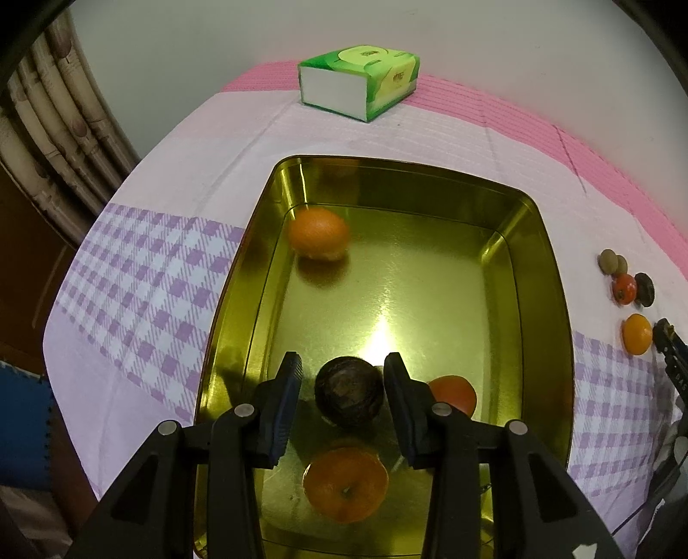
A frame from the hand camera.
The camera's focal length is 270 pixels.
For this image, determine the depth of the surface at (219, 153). 230 mm.
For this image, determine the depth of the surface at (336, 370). 127 mm.
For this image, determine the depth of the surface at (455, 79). 305 mm.
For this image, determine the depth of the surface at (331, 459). 103 mm.
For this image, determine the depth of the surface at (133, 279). 172 mm.
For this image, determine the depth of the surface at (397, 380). 94 mm.
